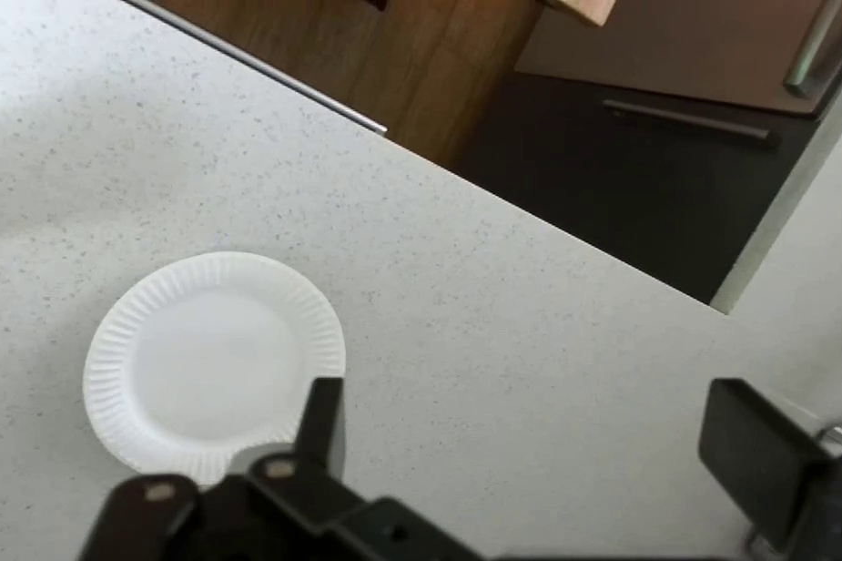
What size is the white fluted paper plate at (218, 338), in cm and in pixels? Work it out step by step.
Physical size ≈ 22.4 cm
Edges: (93, 427), (326, 300)
Size in pixels = sqrt((326 - 93)^2 + (427 - 300)^2) = 265 px
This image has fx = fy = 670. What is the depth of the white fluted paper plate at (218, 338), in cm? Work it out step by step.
Distance from the camera = focal length * physical size / size in pixels = 670 * 22.4 / 265 = 56.6 cm
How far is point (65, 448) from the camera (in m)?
0.571
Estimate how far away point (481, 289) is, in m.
0.671
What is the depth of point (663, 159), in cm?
102.0
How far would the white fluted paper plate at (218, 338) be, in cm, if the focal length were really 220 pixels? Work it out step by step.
Distance from the camera = focal length * physical size / size in pixels = 220 * 22.4 / 265 = 18.6 cm
